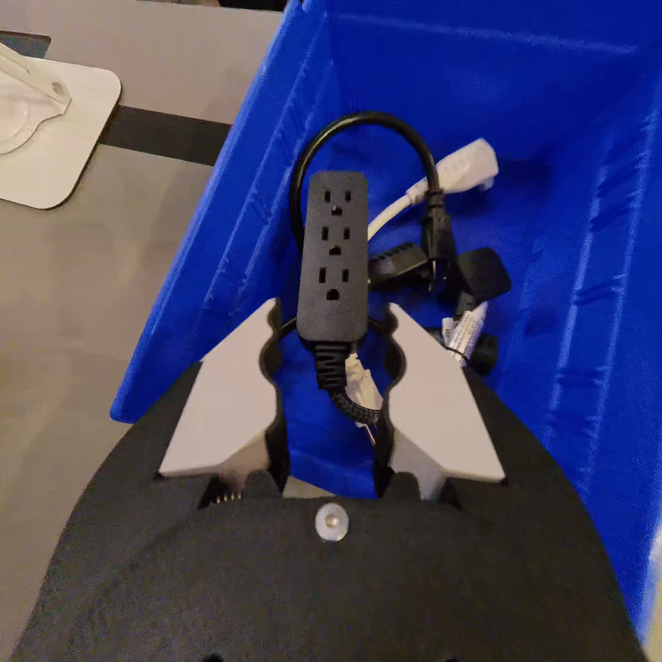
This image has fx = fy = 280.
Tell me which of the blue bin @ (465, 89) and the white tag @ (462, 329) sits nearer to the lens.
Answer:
Should be the white tag.
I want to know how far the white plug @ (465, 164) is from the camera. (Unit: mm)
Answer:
Estimated at 201 mm.
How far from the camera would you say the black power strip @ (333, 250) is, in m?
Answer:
Maybe 0.149 m.
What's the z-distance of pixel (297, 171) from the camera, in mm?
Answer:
Estimated at 190 mm.
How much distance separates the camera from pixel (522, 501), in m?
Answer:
That's 0.057 m.
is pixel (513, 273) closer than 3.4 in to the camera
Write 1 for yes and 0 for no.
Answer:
0
